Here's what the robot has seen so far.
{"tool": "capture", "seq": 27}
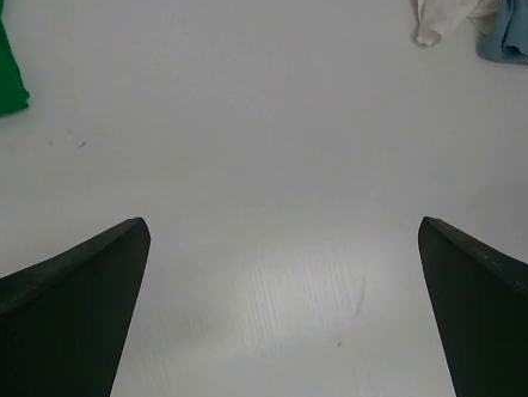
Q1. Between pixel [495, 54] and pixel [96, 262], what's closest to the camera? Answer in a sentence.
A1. In the depth comparison of pixel [495, 54] and pixel [96, 262], the closer one is pixel [96, 262].

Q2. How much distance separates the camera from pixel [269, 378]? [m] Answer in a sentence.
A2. Pixel [269, 378] has a depth from the camera of 0.445m.

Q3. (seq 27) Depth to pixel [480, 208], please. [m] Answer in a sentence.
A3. Judging by eye, pixel [480, 208] is 0.519m from the camera.

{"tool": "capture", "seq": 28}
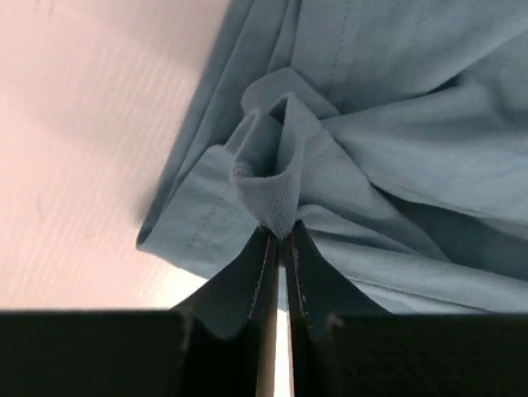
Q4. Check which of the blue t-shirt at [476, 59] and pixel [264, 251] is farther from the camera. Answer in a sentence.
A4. Of the pair the blue t-shirt at [476, 59] and pixel [264, 251], the one farther out is the blue t-shirt at [476, 59].

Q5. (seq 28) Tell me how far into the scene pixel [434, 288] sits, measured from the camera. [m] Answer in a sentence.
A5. The z-distance from the camera to pixel [434, 288] is 0.189m.

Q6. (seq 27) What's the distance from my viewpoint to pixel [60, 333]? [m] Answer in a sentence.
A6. The picture puts pixel [60, 333] at a depth of 0.097m.

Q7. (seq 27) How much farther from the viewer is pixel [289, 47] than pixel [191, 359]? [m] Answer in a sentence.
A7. Measured from the camera, pixel [289, 47] sits behind pixel [191, 359] by 0.079m.

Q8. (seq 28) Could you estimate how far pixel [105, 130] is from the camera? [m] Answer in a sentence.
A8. The depth of pixel [105, 130] is 0.188m.

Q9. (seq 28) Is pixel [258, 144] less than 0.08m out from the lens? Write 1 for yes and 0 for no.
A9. 0

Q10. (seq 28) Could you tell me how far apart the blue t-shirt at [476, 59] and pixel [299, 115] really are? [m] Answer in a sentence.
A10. The straight-line distance between the blue t-shirt at [476, 59] and pixel [299, 115] is 0.060m.

